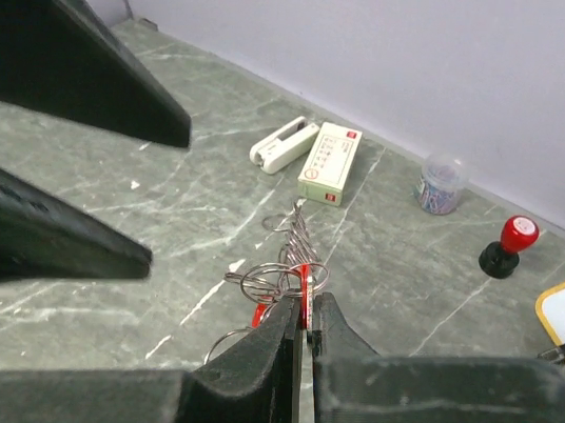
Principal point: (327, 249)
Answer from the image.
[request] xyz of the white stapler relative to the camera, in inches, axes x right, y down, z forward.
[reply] [-1.8, -5.6, 21.5]
